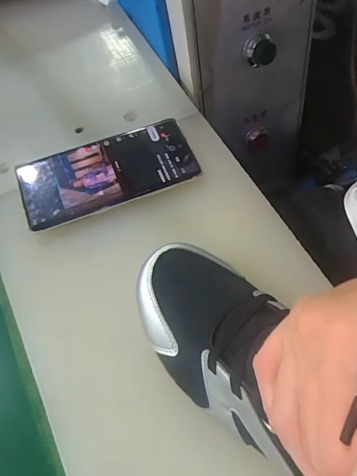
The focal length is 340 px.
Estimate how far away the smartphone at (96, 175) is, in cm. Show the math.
Opposite edges: (22, 202), (191, 148)
Physical size across the line of sight ≈ 16.5 cm
Size in pixels = √((191 - 22)² + (202 - 148)²) = 177 px
Depth = focal length × physical size / size in pixels = 340 × 16.5 / 177 = 31.7 cm
